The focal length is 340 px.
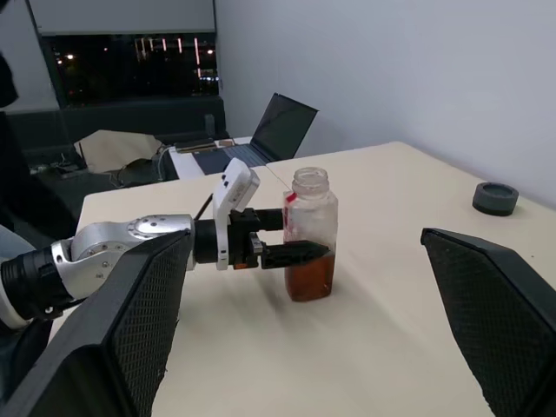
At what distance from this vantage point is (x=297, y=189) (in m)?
0.340

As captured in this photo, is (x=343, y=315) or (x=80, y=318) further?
(x=343, y=315)

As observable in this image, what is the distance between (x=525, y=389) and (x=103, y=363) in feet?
0.248

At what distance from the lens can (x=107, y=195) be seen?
2.121 feet

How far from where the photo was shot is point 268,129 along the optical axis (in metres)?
1.026

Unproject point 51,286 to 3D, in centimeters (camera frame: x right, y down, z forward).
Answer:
(-19.3, 6.7, 29.2)

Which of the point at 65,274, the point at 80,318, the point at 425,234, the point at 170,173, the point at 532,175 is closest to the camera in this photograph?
the point at 80,318

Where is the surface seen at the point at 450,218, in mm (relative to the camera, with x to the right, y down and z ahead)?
(286, 15, 548)

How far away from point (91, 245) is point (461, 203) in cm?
56.9

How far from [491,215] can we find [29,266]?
626 mm

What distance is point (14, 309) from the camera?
0.287 metres

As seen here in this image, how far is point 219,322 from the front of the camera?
375mm

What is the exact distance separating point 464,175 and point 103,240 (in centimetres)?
66.5

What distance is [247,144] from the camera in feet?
3.505

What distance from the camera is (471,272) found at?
78 millimetres

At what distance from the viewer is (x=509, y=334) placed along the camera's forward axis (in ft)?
0.217

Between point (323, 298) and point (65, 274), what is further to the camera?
point (323, 298)

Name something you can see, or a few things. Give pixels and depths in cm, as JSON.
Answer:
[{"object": "drink", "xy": [310, 276], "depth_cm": 38.4}]
